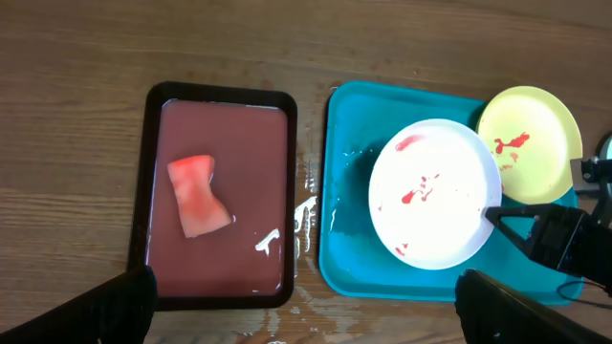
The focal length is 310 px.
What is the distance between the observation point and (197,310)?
0.37 meters

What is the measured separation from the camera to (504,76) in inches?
20.94

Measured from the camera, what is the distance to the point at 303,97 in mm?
458

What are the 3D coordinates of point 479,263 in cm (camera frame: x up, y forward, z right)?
(-13.4, 45.6, 25.4)

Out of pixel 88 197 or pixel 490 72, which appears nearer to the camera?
pixel 88 197

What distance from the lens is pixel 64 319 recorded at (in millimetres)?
61

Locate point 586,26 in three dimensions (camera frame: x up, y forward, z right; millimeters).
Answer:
(280, 588, 533)

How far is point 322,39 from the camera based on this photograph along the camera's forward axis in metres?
0.48

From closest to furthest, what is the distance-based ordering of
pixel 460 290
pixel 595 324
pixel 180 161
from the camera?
1. pixel 460 290
2. pixel 180 161
3. pixel 595 324

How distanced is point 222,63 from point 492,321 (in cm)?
44.9

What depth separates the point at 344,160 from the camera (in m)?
0.45

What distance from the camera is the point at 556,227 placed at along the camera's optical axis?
32.1 cm

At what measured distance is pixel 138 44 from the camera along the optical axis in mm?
429

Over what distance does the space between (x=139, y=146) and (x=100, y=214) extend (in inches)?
3.76

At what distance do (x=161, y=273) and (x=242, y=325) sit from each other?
0.390 feet

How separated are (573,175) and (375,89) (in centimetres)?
26.4

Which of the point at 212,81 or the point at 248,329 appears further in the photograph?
the point at 212,81

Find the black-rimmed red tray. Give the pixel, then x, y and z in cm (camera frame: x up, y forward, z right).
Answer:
(153,191), at (-2.4, 39.0, -19.4)
